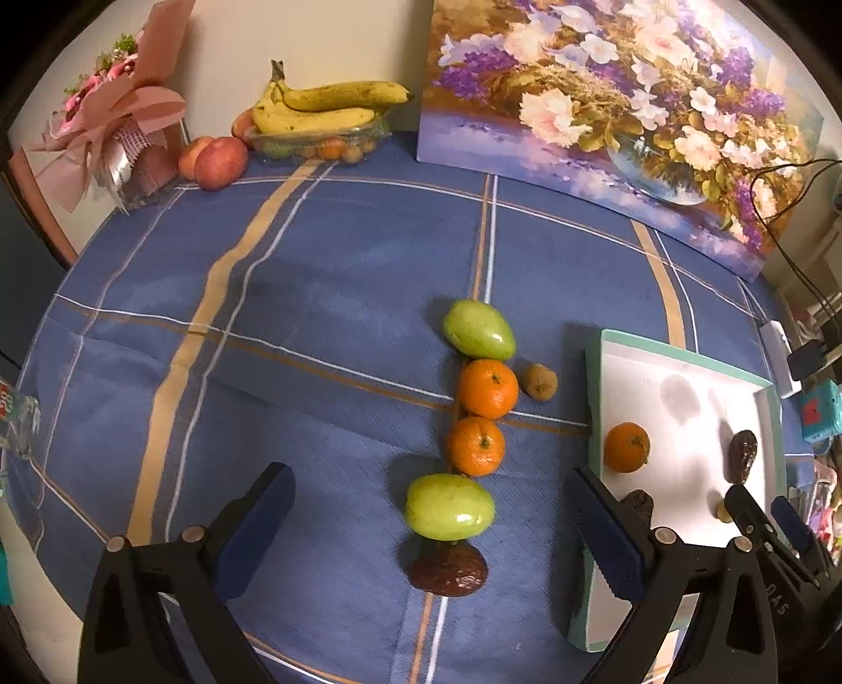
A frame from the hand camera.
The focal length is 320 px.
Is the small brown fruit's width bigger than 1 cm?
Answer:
yes
